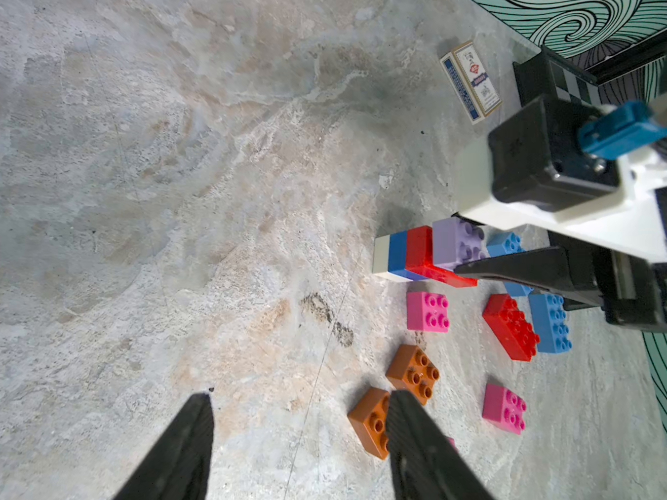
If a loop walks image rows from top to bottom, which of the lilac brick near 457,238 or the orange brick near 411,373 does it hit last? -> The orange brick
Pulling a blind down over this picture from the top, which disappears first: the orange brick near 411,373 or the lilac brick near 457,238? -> The lilac brick
